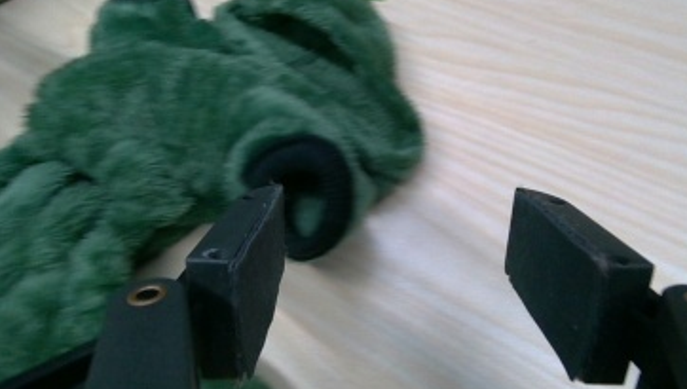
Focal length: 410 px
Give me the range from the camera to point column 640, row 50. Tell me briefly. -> Around 223 mm.
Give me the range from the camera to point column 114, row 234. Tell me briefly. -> Around 154 mm.
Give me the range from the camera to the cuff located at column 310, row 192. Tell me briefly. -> Around 134 mm.
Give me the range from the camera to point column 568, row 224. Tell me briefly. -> Around 78 mm.
